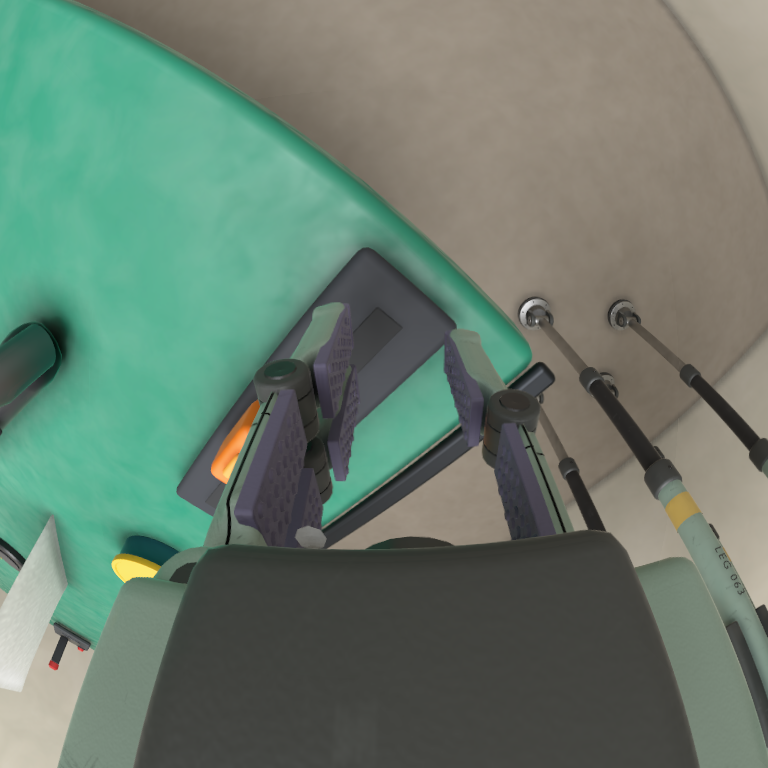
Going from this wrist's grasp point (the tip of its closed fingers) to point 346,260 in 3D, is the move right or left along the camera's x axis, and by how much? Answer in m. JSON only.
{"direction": "left", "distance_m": 0.027}

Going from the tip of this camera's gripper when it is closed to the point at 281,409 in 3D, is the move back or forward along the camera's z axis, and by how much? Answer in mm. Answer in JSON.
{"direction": "back", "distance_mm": 52}

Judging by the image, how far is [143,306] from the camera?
0.210 metres

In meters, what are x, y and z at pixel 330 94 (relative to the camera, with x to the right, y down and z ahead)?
(-0.125, -0.678, 0.692)

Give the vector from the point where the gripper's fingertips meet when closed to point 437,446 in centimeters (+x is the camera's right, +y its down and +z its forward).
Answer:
(3.2, 4.7, 13.1)

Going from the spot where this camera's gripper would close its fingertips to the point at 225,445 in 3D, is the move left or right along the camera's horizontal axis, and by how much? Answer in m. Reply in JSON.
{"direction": "left", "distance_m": 0.097}

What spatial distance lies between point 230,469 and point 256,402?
0.137 feet

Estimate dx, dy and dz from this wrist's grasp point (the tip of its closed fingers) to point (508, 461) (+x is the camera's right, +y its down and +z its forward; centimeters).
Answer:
(2.4, 2.2, -4.6)

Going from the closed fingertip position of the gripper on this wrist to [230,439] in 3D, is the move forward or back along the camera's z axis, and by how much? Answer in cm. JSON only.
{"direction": "forward", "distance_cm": 6.5}

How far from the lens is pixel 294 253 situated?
196 mm

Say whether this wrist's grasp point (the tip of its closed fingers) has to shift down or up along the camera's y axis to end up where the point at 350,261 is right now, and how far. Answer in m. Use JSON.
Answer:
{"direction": "up", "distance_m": 0.059}

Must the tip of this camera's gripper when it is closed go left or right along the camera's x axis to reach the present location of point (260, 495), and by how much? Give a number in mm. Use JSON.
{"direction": "left", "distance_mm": 27}

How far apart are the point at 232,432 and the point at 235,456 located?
0.024 metres

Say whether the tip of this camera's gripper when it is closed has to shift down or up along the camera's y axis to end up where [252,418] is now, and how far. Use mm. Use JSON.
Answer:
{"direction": "down", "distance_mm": 22}

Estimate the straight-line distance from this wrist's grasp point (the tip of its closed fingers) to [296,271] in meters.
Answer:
0.107

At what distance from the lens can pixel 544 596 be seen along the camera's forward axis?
0.060 ft

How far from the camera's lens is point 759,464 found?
421 millimetres

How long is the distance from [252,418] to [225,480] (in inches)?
1.85

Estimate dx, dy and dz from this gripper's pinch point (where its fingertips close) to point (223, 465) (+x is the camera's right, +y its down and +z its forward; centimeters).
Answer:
(-9.9, 5.0, 6.8)

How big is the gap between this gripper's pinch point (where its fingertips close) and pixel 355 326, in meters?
0.074
